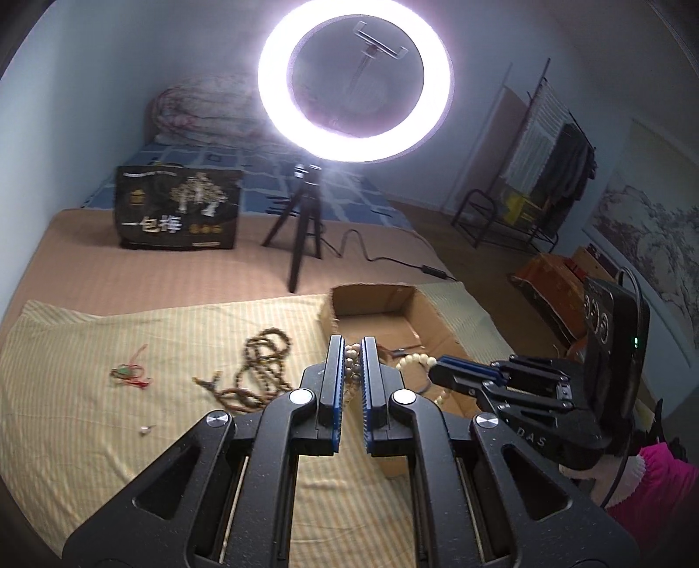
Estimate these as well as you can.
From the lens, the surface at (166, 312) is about 30.2cm away.
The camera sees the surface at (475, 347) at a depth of 46.4cm.
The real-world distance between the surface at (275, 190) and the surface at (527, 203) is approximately 204.4cm.
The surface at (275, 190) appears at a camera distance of 74.5cm.
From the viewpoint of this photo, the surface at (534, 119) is 136.5cm away.
